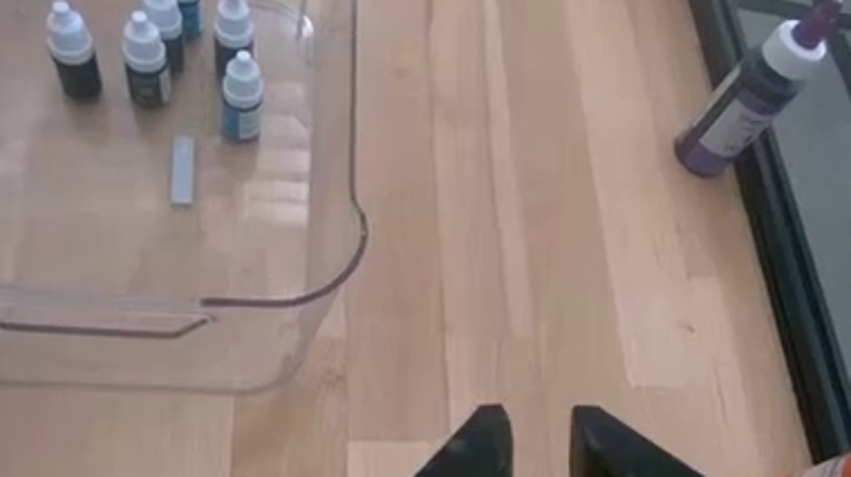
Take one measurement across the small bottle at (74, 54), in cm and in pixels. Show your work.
Real size ≈ 4.6 cm
Edges: (56, 1), (89, 98)
Size in pixels = √((89 − 56)² + (98 − 1)²) = 102 px
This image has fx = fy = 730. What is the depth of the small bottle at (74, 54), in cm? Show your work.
Depth = focal length × real size ÷ size in pixels = 730 × 4.6 ÷ 102 = 32.9 cm
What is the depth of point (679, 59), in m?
0.48
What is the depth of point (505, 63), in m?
0.43
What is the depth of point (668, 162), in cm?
43.8
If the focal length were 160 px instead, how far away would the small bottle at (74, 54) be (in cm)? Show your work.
Depth = focal length × real size ÷ size in pixels = 160 × 4.6 ÷ 102 = 7.2 cm
